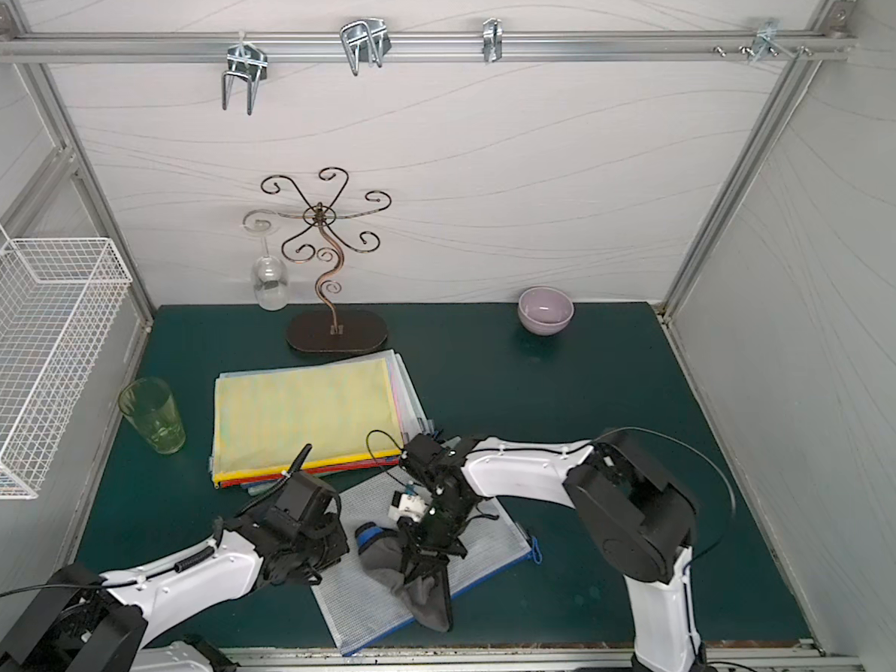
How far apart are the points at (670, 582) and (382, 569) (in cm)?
42.2
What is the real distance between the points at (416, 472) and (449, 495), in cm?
8.2
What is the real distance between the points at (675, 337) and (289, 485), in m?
0.980
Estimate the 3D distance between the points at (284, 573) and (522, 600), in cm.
39.0
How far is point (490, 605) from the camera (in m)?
0.833
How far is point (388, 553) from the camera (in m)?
0.844
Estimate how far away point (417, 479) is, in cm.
82.0
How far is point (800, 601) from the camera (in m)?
0.891
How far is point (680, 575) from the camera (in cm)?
56.0
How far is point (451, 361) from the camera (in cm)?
114.6
